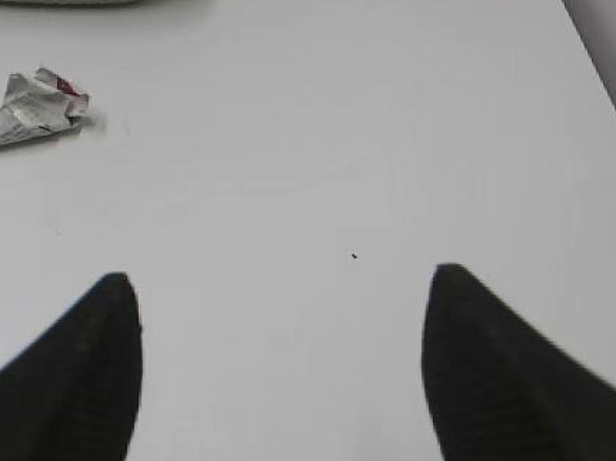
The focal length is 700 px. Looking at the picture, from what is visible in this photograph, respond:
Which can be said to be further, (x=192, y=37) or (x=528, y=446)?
(x=192, y=37)

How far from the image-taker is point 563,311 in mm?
371

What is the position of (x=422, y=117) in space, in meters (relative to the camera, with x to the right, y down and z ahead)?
(0.073, -0.072, 0.445)

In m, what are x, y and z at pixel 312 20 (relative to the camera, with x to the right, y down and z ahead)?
(0.003, -0.151, 0.495)

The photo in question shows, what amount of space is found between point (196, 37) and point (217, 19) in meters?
0.025

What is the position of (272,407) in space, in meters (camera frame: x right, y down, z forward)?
(-0.017, 0.082, 0.336)

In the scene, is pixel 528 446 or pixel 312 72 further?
pixel 312 72

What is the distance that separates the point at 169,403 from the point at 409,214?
0.544 ft

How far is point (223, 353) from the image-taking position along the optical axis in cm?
34.9

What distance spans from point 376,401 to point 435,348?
0.758 ft

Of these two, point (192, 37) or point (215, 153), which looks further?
point (192, 37)

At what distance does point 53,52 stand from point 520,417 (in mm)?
454

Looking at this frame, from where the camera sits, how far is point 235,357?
34.8cm

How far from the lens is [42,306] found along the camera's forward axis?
1.177ft

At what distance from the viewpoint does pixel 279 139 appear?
430 millimetres

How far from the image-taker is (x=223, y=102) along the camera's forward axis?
44.6 centimetres

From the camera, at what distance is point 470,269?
15.07 inches

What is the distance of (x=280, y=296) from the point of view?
368 millimetres

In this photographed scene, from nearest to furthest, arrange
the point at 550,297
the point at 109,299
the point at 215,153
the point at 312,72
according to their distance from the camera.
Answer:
the point at 109,299
the point at 550,297
the point at 215,153
the point at 312,72

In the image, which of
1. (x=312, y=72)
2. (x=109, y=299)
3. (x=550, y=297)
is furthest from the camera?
(x=312, y=72)

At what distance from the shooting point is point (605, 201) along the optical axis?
41.3 cm

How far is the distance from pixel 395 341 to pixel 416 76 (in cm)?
19.5

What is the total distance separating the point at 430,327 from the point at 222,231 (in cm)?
27.9
